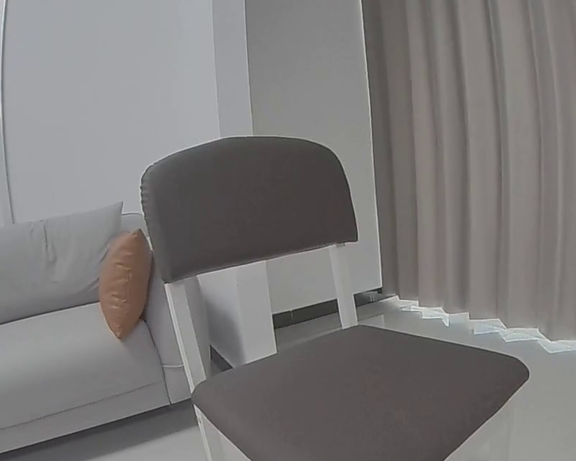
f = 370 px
camera to pixel (x=560, y=246) distance pls
Answer: 1.34 m
What depth would a depth sensor at the camera report for pixel (x=458, y=267)?
Answer: 1.87 m
ok so pixel (x=38, y=283) and pixel (x=500, y=245), which one is further away from the camera in this shot
Answer: pixel (x=500, y=245)
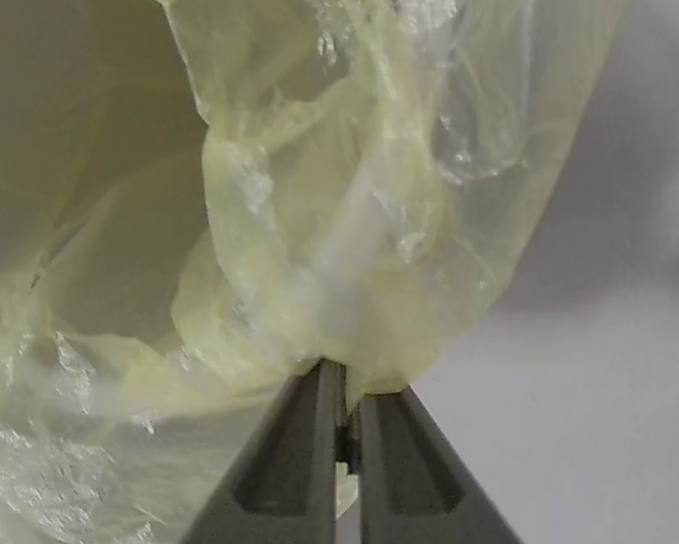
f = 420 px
camera to pixel (x=656, y=356) distance pls
Answer: 0.29 m
What depth would a depth sensor at the camera report for pixel (x=657, y=66)?
Answer: 0.23 m
ok so pixel (x=516, y=400) and pixel (x=664, y=212), which one is further away from the camera in this shot
Answer: pixel (x=516, y=400)
